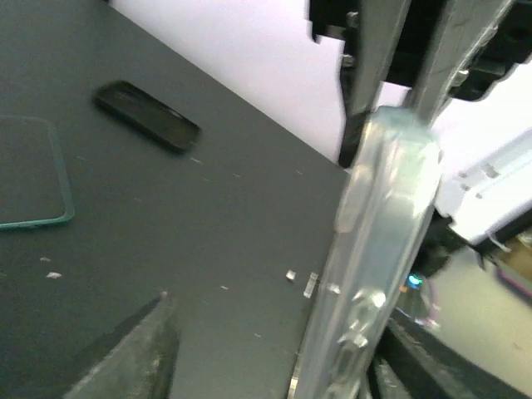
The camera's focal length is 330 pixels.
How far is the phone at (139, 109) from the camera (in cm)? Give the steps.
True span: about 15.5 cm
Endpoints: (101, 87), (194, 143)
Span in pixels = sqrt((194 - 101)^2 + (143 - 87)^2) = 109 px
Depth = focal length * true span / span in pixels = 330 * 15.5 / 109 = 46.9 cm
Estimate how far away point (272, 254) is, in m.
0.42
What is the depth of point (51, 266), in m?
0.28
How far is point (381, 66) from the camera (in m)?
0.11
